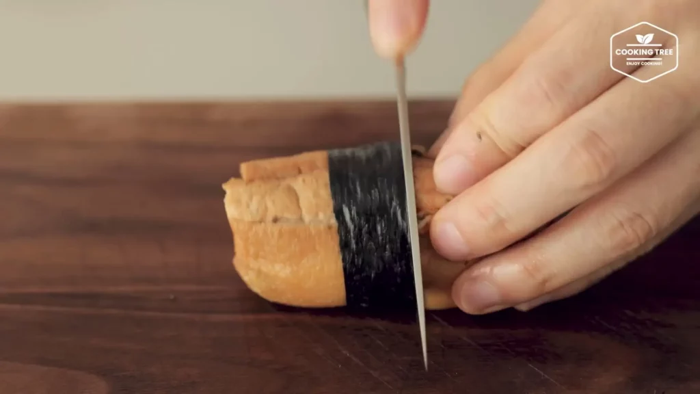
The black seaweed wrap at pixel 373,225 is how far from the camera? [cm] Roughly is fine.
roughly 44 cm
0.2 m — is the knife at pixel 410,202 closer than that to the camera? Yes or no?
no
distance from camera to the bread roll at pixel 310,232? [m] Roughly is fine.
roughly 0.45 m
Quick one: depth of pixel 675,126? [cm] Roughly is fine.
roughly 41 cm
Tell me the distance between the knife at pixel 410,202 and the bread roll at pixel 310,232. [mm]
roughly 48 mm
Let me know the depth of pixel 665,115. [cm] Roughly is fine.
roughly 40 cm
